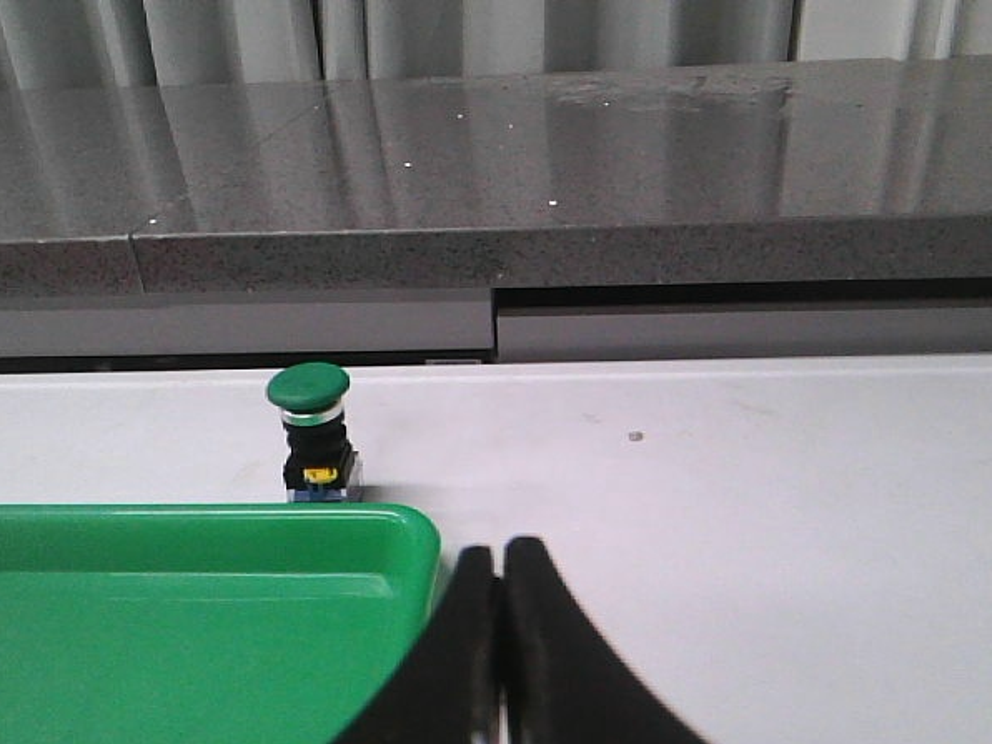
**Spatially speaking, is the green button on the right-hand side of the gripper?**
no

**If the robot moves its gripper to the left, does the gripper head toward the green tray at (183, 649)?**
yes

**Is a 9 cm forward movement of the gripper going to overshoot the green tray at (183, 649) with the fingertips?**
no

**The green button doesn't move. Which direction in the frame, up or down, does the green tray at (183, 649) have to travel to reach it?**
up

